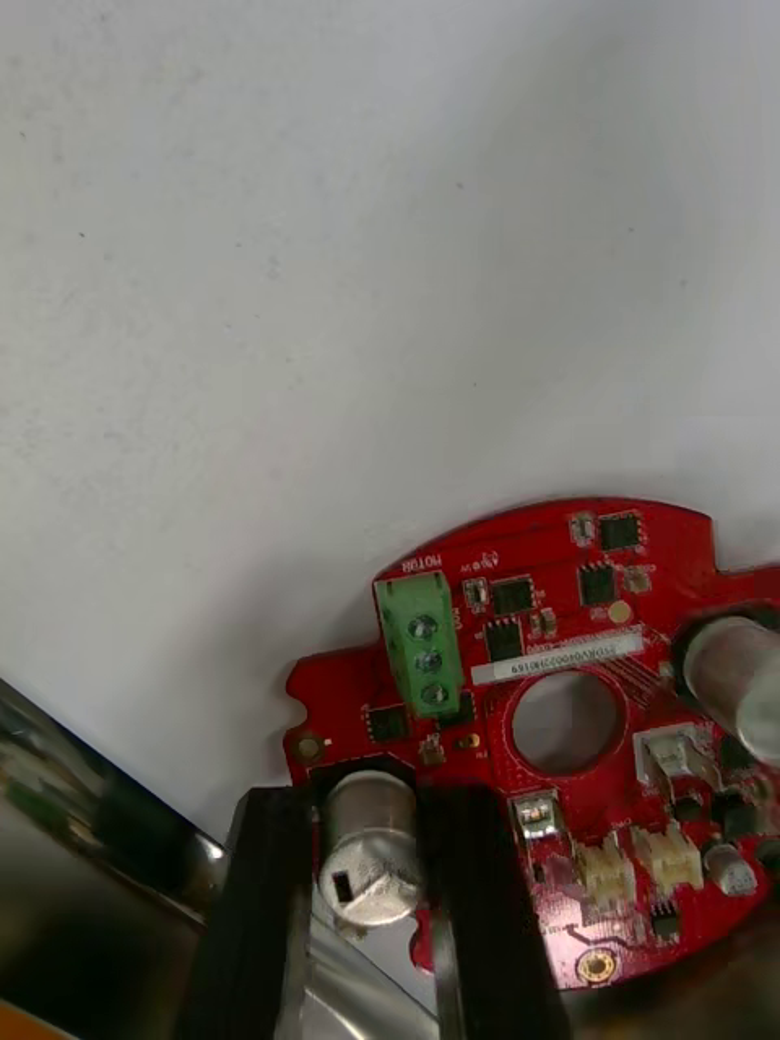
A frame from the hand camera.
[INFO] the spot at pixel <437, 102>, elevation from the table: 0 millimeters
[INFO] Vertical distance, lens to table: 91 millimeters
